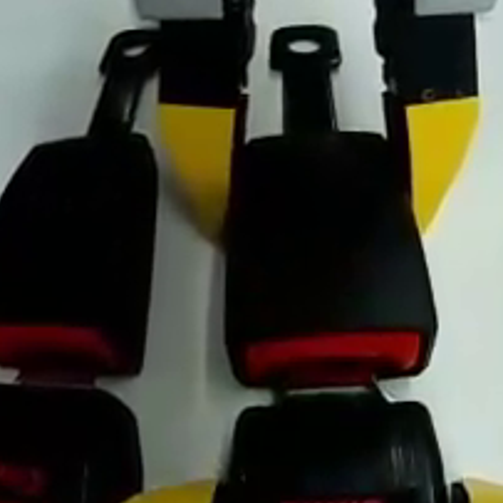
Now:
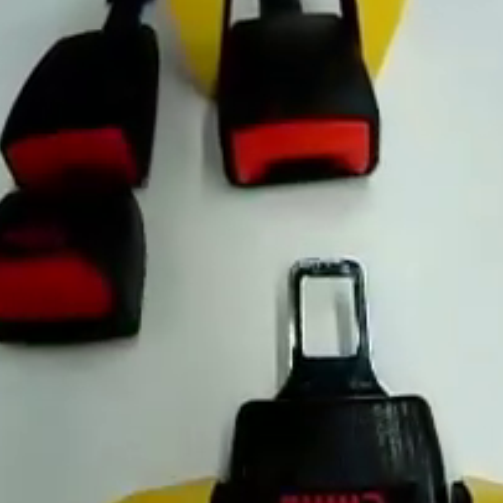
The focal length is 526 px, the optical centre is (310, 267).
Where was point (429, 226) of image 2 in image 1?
[484, 459]
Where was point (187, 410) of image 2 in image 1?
out of view
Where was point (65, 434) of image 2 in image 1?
out of view
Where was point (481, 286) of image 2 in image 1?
out of view
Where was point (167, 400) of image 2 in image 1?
out of view
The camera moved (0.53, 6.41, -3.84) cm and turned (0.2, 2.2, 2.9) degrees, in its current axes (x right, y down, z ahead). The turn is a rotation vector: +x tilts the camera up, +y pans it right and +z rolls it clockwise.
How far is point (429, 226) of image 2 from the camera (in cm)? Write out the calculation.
Same point in image 1: (484, 459)
Lens distortion: too large to triangulate
Depth ≈ 17.1 cm
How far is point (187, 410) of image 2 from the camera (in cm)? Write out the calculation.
Same point in image 1: out of view, so can't triangulate
Depth ≈ 13.8 cm
